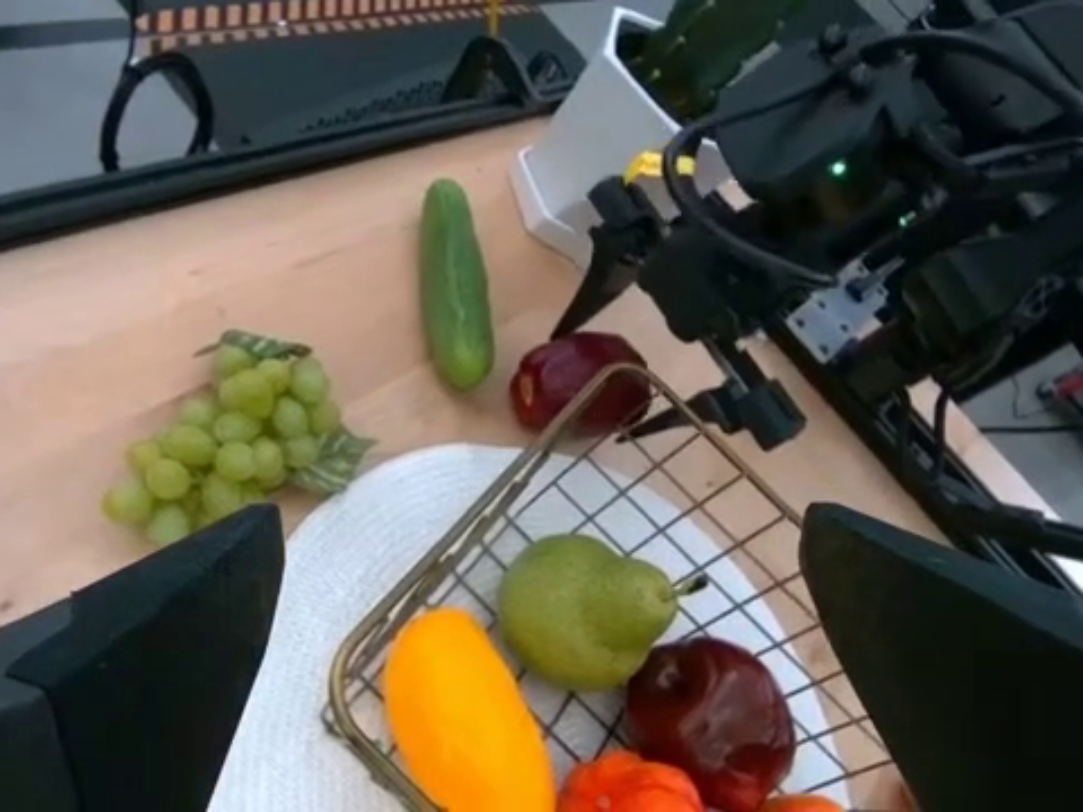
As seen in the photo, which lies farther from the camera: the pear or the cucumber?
the cucumber

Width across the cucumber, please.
approx. 4.2 cm

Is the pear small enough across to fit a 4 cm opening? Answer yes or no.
no

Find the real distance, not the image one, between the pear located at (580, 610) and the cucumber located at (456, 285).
approx. 21.7 cm

